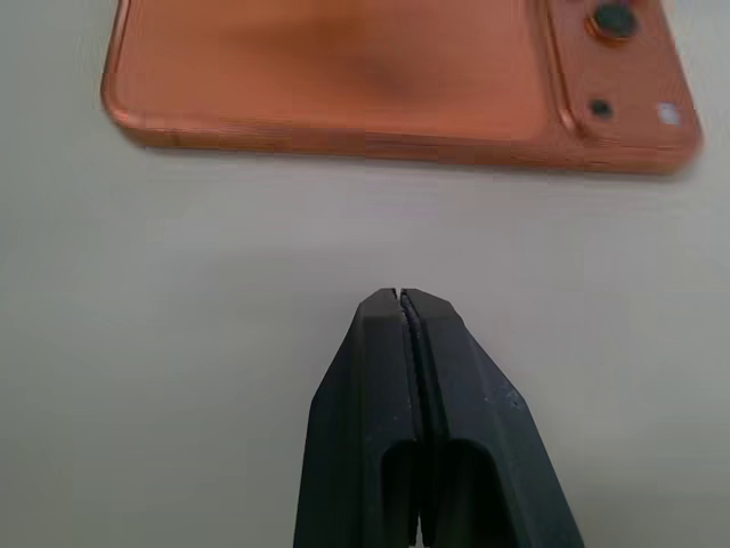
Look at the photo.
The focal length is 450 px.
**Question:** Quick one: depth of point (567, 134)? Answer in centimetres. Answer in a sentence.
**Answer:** The camera sees point (567, 134) at a depth of 11.9 cm.

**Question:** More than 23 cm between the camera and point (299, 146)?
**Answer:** no

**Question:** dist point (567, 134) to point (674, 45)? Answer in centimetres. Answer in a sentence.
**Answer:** The distance separating point (567, 134) and point (674, 45) is roughly 5.1 cm.

